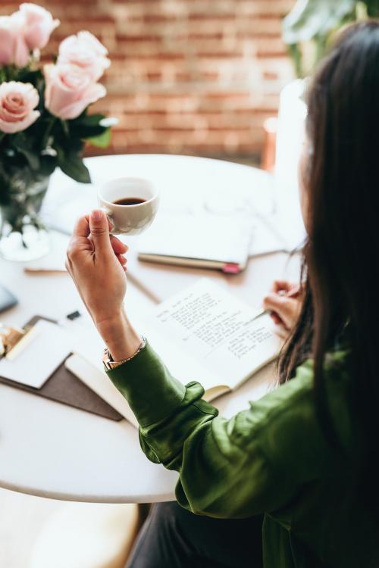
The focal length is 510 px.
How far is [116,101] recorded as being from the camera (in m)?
2.72

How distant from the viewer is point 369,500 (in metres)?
0.60

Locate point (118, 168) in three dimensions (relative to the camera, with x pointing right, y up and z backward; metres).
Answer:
(-0.21, 0.35, -1.56)

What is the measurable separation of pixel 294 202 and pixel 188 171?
341mm

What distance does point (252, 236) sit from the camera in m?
1.26

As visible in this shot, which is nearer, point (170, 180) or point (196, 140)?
point (170, 180)

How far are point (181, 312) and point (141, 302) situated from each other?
0.10 m

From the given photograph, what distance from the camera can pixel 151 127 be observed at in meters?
2.83

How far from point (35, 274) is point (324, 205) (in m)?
0.78

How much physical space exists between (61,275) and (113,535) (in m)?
0.62

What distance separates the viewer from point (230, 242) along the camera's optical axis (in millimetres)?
1222

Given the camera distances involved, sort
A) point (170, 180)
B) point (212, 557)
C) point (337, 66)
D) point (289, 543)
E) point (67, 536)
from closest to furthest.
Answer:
1. point (337, 66)
2. point (289, 543)
3. point (212, 557)
4. point (67, 536)
5. point (170, 180)

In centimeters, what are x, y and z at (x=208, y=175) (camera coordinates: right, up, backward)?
(6, 33, -154)

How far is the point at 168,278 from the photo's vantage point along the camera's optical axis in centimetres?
115

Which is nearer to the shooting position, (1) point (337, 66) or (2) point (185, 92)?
(1) point (337, 66)

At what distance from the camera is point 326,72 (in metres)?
0.55

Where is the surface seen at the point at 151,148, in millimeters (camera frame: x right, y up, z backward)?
(-217, 773, -2914)

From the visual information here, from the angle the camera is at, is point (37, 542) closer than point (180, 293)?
No

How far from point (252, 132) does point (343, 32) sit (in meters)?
2.34

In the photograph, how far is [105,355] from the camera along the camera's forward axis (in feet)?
2.65

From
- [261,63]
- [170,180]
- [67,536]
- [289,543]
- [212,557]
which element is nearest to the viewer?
[289,543]

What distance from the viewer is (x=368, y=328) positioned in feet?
1.83

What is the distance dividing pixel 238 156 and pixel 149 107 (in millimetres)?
574
